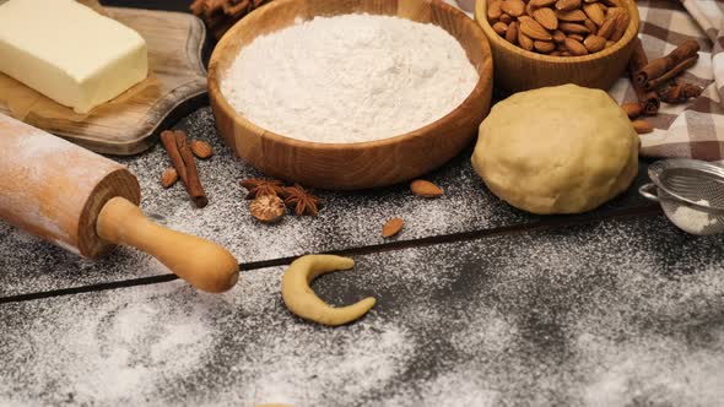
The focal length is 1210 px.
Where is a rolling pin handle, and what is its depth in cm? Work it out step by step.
Position in the image: (169, 247)
Edges: (101, 212), (236, 281)
Size in the image = √((236 − 101)² + (281 − 212)²) = 152 px
Physical size ≈ 9.7 cm
Depth = focal length × physical size ÷ size in the image = 1210 × 9.7 ÷ 152 = 77.2 cm
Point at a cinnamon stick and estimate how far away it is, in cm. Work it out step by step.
Position in the image: (184, 164)
Edges: (168, 130), (204, 206)
Size in the image = √((204 − 168)² + (206 − 130)²) = 84 px
Physical size ≈ 6.2 cm
Depth = focal length × physical size ÷ size in the image = 1210 × 6.2 ÷ 84 = 89.3 cm
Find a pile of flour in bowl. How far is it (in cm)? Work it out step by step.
Position in the image: (349, 79)
Edges: (221, 86), (476, 71)
Size in the image = √((476 − 221)² + (86 − 71)²) = 255 px
Physical size ≈ 18.6 cm
Depth = focal length × physical size ÷ size in the image = 1210 × 18.6 ÷ 255 = 88.3 cm
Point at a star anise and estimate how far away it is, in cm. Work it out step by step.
Position in the image: (263, 186)
Edges: (239, 183), (284, 188)
Size in the image = √((284 − 239)² + (188 − 183)²) = 45 px
Physical size ≈ 3.2 cm
Depth = focal length × physical size ÷ size in the image = 1210 × 3.2 ÷ 45 = 86.0 cm
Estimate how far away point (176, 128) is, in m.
0.943
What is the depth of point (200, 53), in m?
0.997
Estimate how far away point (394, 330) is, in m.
0.783
